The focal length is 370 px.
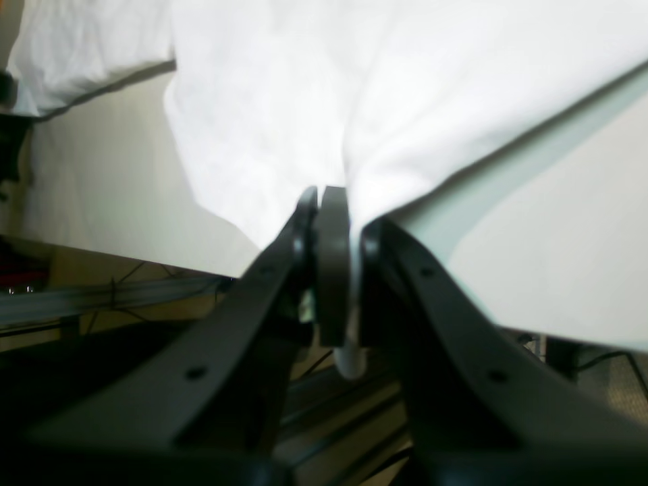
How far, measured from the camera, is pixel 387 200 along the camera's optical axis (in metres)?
0.10

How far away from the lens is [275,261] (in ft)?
0.29

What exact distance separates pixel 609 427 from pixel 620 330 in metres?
0.06

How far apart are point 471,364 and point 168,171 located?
0.23 meters

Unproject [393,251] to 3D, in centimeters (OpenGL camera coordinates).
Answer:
(1.7, -0.2, -9.1)

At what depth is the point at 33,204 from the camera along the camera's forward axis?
47.4 cm

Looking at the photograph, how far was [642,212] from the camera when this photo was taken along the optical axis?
0.276ft

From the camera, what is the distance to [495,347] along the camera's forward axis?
0.198 feet

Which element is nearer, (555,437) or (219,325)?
(555,437)

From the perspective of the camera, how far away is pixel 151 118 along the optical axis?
258 millimetres

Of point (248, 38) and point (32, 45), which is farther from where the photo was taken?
point (32, 45)

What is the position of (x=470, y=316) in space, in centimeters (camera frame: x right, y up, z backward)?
(2.8, -1.4, -6.8)

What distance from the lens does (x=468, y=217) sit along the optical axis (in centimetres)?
11.6

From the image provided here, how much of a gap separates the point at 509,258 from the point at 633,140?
0.04 m

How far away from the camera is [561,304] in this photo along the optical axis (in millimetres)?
98

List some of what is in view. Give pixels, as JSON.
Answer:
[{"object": "T-shirt", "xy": [352, 82]}]

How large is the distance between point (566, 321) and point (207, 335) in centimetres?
9.3

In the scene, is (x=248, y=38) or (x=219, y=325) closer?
(x=219, y=325)
